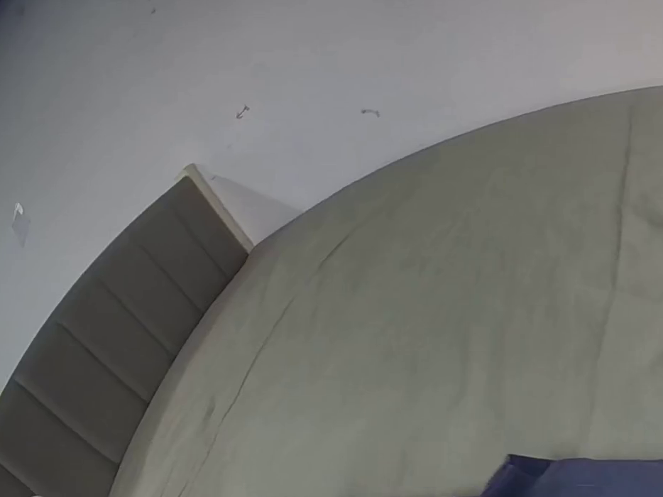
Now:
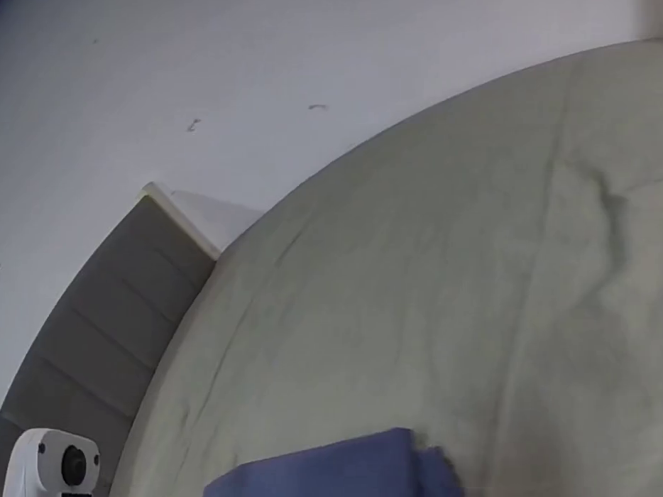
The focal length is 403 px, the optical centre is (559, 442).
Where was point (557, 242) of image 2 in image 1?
[631, 294]
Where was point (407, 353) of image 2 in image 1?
[472, 389]
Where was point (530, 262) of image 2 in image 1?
[604, 311]
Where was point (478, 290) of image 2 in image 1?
[549, 333]
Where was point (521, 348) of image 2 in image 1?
[598, 402]
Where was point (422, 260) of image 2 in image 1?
[486, 291]
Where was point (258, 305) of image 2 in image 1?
[298, 308]
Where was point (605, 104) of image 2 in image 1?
out of view
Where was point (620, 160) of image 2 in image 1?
out of view
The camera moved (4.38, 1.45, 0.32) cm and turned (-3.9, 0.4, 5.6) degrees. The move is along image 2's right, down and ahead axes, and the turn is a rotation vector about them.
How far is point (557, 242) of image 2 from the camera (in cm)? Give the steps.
Match in image 1: (631, 294)
Lens distortion: too large to triangulate
Depth by eye ≈ 29.0 cm
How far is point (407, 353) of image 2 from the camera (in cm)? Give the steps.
Match in image 1: (472, 389)
Lens distortion: too large to triangulate
Depth by eye ≈ 28.4 cm
